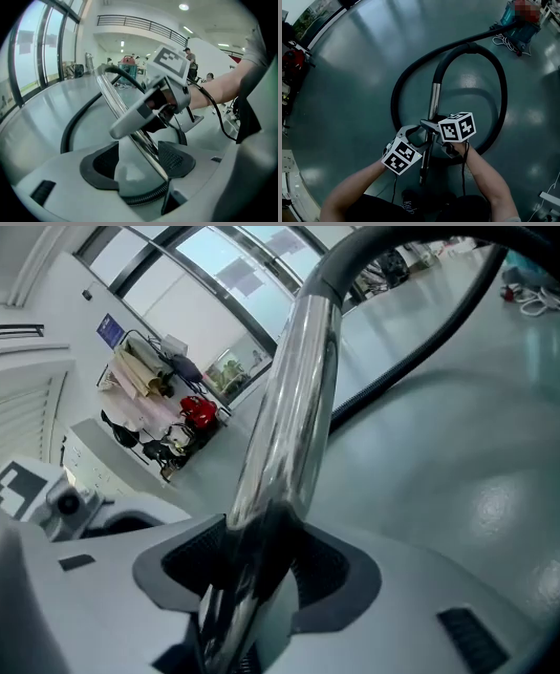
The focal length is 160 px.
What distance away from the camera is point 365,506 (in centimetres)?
23.2

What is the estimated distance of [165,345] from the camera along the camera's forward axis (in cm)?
112.2

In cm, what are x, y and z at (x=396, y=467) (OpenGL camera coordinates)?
(19.2, -3.1, -23.7)

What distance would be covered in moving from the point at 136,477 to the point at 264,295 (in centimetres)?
303.7

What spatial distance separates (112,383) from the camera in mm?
1113

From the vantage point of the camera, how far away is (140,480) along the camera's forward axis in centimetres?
169.4

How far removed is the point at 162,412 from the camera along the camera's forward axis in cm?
132.6

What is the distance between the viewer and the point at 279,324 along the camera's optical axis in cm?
175.0

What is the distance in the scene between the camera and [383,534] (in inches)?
7.39

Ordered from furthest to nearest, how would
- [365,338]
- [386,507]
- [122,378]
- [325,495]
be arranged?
[122,378]
[365,338]
[325,495]
[386,507]

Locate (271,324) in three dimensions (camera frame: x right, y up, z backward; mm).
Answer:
(-56, 1648, -1734)

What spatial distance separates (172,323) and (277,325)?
4.617 feet

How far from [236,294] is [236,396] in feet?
4.56

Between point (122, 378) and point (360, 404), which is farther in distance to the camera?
point (122, 378)

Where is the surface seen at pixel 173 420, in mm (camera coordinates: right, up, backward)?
(-1115, 304, -1424)

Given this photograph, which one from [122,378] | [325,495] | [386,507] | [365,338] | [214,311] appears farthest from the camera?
[214,311]

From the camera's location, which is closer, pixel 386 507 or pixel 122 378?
pixel 386 507

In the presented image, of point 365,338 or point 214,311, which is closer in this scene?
point 365,338

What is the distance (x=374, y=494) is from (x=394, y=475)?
4.6 cm

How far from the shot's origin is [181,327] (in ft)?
4.85

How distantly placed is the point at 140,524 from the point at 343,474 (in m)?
0.31

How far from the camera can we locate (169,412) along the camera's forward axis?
4.600 feet

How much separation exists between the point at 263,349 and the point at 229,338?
465mm
